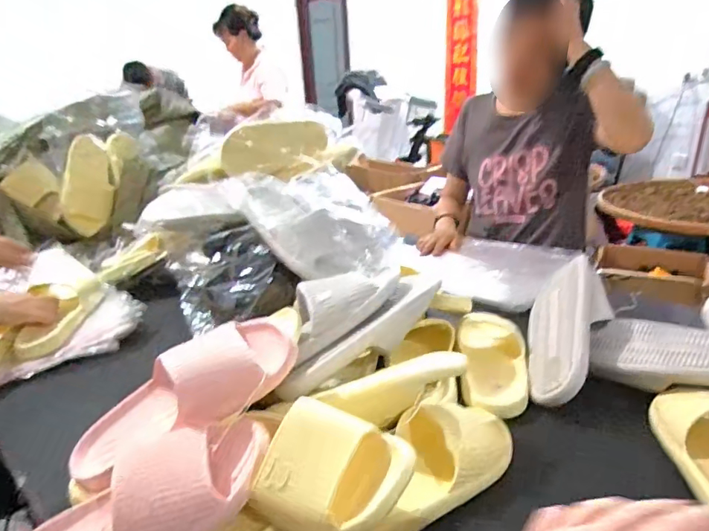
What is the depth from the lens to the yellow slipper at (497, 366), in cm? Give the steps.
Edges: (489, 312), (496, 416)
Physical size parallel to the image plane ≈ 14.8 cm
Size in pixels = √((496 - 489)² + (416 - 312)²) = 104 px
Focal length ≈ 500 px
Depth = focal length · physical size / size in pixels = 500 · 14.8 / 104 = 71.2 cm
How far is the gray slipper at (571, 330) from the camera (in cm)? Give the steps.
Edges: (591, 263), (532, 401)
Physical size parallel to the image plane ≈ 22.3 cm
Size in pixels = √((591 - 532)² + (401 - 263)²) = 150 px
Depth = focal length · physical size / size in pixels = 500 · 22.3 / 150 = 74.3 cm
